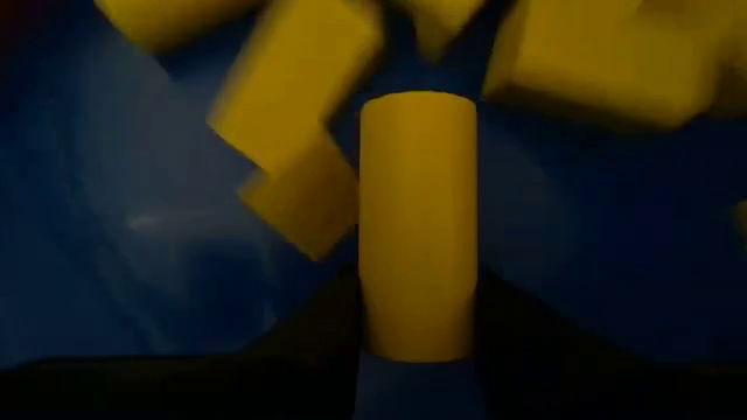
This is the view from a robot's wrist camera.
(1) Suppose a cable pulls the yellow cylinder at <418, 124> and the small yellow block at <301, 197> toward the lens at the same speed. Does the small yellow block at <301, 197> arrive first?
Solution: no
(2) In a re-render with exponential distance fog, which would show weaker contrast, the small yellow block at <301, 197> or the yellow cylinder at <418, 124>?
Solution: the small yellow block
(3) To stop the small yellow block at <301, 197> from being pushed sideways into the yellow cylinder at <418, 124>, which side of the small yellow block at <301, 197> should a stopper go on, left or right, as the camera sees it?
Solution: right
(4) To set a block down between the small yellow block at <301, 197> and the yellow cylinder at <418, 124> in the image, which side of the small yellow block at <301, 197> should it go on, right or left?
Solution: right
